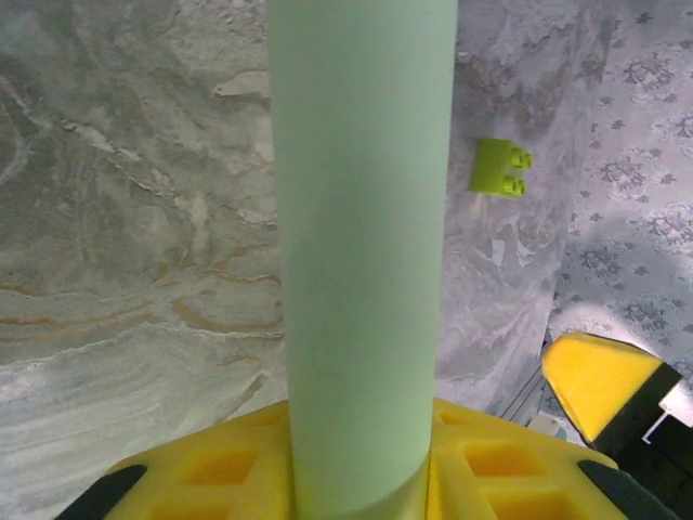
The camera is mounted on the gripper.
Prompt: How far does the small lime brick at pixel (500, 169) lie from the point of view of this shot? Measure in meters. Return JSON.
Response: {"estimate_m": 0.246}

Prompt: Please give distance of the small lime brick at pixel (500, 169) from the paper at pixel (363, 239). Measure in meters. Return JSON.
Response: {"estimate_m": 0.222}

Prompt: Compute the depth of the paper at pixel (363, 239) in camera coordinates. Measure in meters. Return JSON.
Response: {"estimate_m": 0.047}

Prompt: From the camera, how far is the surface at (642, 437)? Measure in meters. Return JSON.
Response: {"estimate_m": 0.231}

